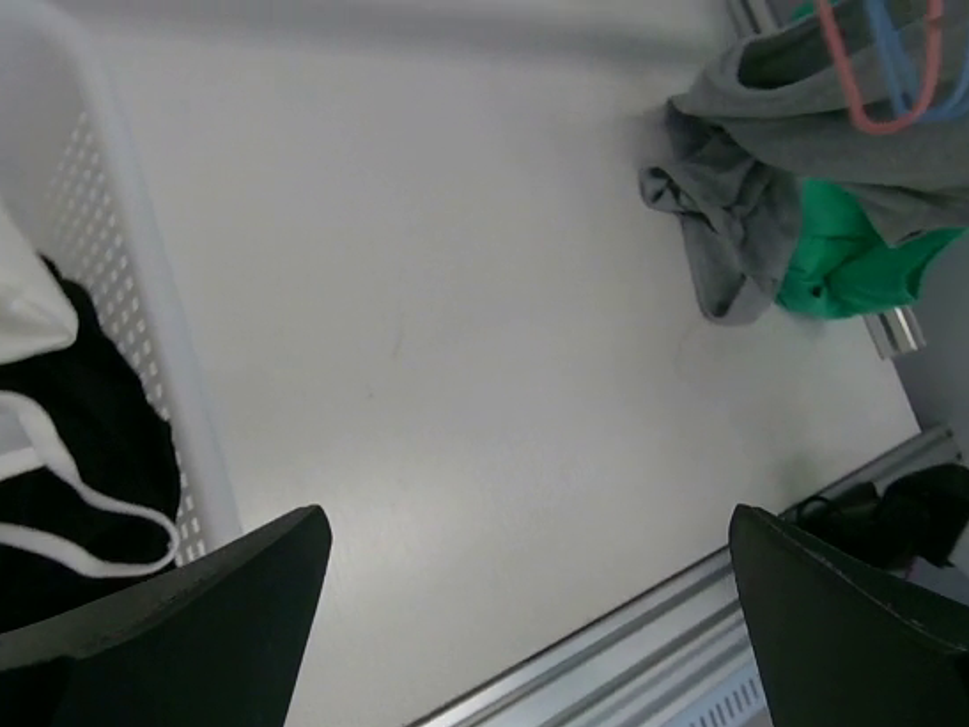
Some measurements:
<question>As pictured, are the gripper fingers to the right or the left of the white basket near (46,140)?</question>
<answer>Right</answer>
<question>Judging by the image, which way, down or up, should the white strap near (36,421) go to reach the white basket near (46,140)?</question>
<answer>Up</answer>
<question>With the gripper held still, toward which side of the image should the white strap near (36,421) be moved to come in line with it?</question>
<answer>Right</answer>
<question>If the gripper were moved 13 cm forward, would its fingertips stop short of the white strap near (36,421)? True or false?</question>
<answer>False</answer>
